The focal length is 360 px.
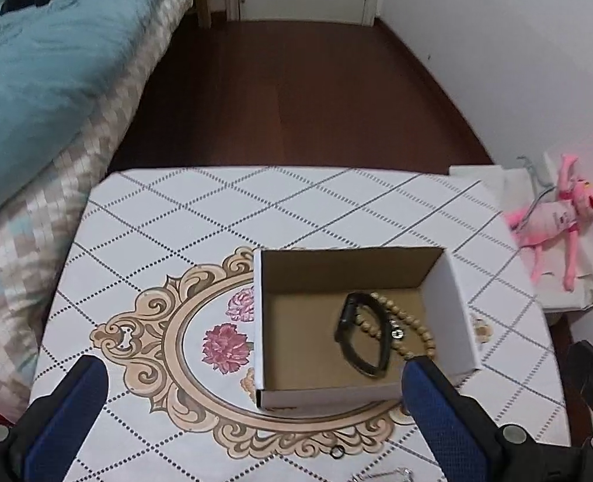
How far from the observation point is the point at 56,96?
37.7 cm

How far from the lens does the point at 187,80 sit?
1.40 metres

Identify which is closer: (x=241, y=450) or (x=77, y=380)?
(x=77, y=380)

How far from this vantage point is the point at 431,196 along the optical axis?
0.45 m

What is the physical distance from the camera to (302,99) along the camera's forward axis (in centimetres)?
135.5

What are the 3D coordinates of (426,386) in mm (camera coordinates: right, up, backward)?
(40, -43, -97)

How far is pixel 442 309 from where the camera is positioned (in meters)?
0.32

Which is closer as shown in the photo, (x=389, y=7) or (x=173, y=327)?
(x=173, y=327)

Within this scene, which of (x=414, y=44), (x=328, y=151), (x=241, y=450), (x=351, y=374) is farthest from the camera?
(x=414, y=44)

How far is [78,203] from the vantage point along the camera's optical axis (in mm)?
430

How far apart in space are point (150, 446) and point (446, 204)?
438mm

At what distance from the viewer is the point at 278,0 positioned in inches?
72.12

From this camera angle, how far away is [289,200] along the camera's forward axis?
16.79 inches

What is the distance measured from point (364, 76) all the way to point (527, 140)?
863 mm

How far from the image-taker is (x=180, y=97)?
1.32m

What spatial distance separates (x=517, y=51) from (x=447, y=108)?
0.52 metres

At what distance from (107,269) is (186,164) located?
0.80m

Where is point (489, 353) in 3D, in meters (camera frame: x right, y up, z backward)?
(0.209, -0.115, -0.328)

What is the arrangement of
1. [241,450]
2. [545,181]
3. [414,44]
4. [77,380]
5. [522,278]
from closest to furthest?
1. [77,380]
2. [241,450]
3. [522,278]
4. [545,181]
5. [414,44]

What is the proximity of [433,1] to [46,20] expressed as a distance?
154.0 centimetres

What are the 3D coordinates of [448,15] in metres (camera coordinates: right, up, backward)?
(0.676, 0.951, -1.206)

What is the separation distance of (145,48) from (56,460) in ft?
2.84
